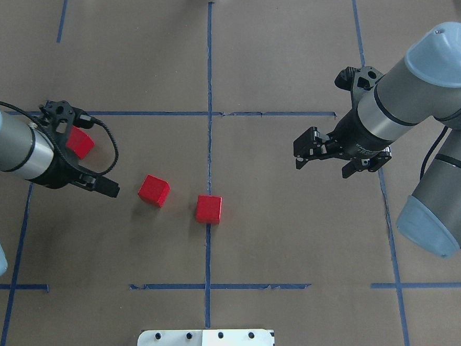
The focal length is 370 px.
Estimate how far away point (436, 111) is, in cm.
43.0
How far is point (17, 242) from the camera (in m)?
0.786
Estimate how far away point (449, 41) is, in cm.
38.0
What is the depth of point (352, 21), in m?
0.999
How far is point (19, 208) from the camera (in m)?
0.814
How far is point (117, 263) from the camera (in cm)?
77.0
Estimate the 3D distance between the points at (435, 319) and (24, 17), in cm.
122.2
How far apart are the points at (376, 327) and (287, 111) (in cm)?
50.7
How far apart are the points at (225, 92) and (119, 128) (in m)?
0.276
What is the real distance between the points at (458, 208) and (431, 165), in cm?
6.2
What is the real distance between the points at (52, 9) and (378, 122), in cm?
92.0
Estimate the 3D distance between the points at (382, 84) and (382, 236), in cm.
44.8
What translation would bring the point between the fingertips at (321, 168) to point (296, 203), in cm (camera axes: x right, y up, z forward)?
-1.1, -8.3, 15.2
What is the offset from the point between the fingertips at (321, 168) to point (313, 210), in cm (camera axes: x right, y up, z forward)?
2.6, -9.7, 14.9
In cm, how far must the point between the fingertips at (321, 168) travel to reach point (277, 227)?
19.5
